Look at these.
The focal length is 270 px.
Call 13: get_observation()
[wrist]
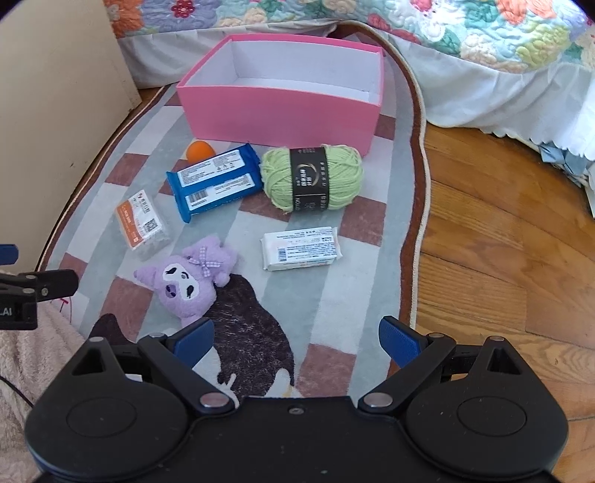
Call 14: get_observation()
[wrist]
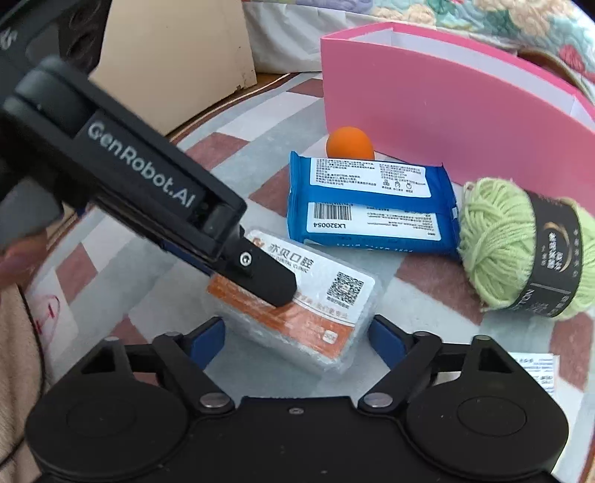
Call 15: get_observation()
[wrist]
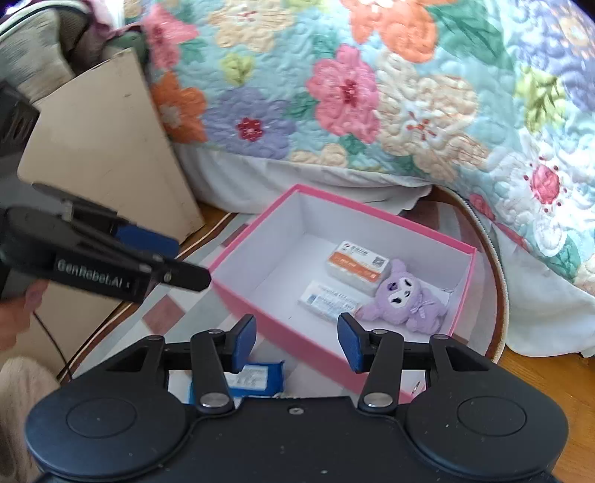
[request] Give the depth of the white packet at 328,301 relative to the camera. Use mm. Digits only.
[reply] 381
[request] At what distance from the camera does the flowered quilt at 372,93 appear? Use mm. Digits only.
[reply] 294
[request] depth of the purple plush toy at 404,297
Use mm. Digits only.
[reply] 347
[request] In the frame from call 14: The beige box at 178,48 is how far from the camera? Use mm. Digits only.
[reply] 263
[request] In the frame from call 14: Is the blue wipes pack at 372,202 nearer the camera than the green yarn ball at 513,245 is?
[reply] no
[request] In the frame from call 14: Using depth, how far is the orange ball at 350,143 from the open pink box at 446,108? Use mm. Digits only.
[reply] 86
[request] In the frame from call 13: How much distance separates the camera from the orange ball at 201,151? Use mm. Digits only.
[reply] 360
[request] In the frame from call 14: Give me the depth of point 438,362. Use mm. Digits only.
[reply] 77
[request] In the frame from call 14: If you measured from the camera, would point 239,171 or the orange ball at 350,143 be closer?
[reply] orange ball at 350,143
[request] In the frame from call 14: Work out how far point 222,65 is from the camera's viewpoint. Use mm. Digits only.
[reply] 332
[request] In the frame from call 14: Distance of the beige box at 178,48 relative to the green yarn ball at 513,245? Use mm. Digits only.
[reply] 407
